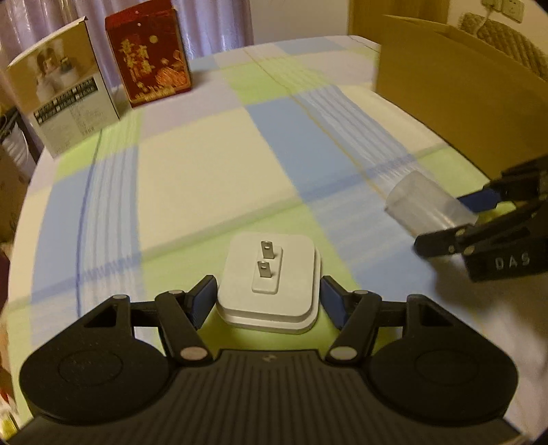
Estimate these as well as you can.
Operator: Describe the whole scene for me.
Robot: A black gripper is closed around a white, rounded-square object with two small metal prongs, above a table with a striped blue, green and white covering. Two boxes stand at the back left, one of them dark red, and a brown cardboard box sits at the upper right. Another black gripper reaches in from the right, next to a small pale object.
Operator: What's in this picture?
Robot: A black gripper holding a white plug-like object with two metal prongs over a striped tablecloth, with boxes around the table and a second black gripper at the right.
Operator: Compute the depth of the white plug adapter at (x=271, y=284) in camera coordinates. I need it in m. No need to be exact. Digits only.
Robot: 0.14
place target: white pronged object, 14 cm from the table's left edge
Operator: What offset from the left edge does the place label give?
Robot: It gives 14 cm from the table's left edge.
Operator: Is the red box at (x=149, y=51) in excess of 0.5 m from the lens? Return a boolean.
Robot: false
